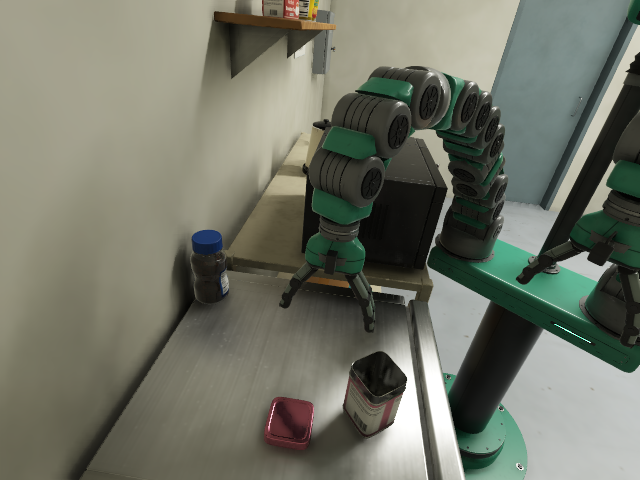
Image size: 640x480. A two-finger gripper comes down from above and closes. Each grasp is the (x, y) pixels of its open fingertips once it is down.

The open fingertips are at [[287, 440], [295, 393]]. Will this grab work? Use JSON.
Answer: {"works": false, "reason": "finger_hits_object"}

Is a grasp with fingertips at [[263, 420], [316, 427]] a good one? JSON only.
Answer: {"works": true}

